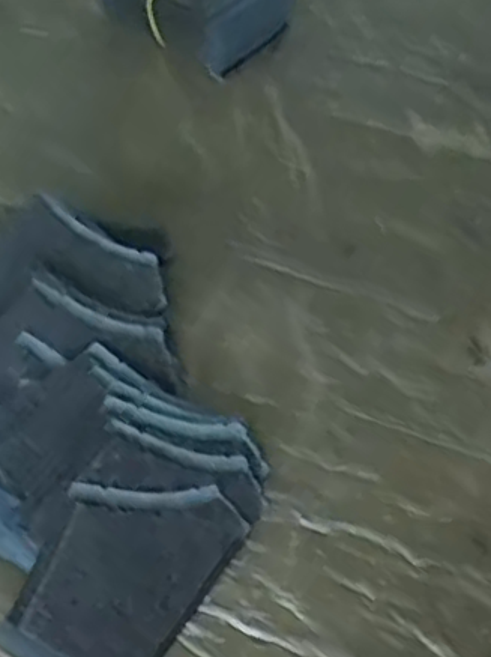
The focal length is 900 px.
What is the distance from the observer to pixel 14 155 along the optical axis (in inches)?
21.19

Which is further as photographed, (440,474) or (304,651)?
(440,474)

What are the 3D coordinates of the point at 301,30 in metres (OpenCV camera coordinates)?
(0.034, -0.184, 0.591)

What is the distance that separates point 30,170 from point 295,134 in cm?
15.6

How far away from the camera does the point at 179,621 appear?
1.233 ft

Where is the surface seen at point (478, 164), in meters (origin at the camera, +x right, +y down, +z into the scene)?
(0.130, -0.091, 0.532)

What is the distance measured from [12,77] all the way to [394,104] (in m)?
0.234

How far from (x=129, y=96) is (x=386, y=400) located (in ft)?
0.833

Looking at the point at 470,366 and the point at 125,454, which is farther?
the point at 470,366

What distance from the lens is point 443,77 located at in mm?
576

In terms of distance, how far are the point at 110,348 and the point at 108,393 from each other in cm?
2.6

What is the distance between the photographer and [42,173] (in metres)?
0.531

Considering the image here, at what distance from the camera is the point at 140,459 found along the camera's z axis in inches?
15.81

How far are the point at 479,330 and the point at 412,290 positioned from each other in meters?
0.040

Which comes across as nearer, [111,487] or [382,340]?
[111,487]

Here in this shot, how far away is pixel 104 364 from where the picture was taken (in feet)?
1.387

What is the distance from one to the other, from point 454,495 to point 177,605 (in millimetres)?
136

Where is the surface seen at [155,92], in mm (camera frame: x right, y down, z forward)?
(-56, -142, 565)

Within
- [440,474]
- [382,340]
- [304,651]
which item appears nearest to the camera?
[304,651]

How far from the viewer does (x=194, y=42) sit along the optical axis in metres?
0.560

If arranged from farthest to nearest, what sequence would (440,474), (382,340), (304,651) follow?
(382,340) → (440,474) → (304,651)

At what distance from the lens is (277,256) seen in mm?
491

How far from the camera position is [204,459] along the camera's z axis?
411 millimetres
